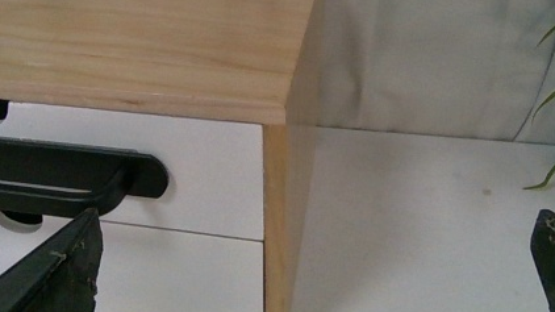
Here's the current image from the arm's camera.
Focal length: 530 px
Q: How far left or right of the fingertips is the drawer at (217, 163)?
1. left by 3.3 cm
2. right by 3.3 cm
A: 1
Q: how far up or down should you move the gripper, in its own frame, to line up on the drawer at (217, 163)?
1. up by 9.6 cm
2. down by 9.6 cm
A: 2
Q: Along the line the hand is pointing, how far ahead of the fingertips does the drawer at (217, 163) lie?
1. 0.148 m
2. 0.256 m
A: 1
